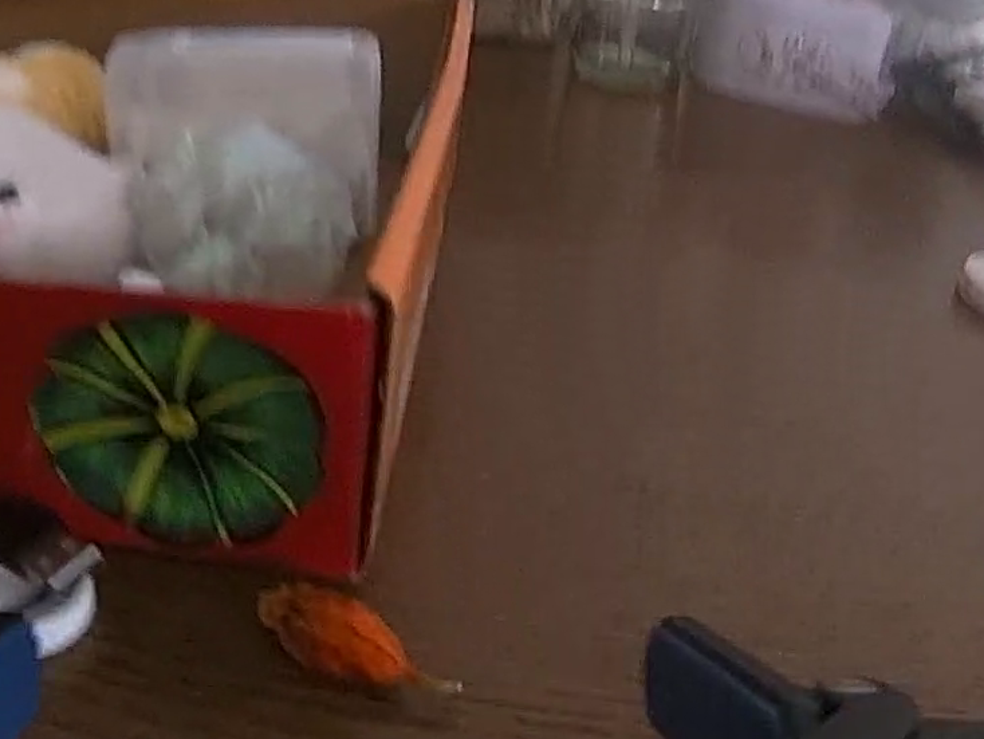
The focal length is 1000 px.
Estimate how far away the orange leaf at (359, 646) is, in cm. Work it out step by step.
True span: about 4.2 cm
Edge pixels: (261, 597), (446, 690)
Apparent span = sqrt((446 - 261)^2 + (690 - 597)^2) = 207 px
Depth = focal length * true span / apparent span = 1000 * 4.2 / 207 = 20.3 cm
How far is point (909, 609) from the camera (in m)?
0.21
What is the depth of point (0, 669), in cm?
11.1
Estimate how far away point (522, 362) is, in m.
0.29
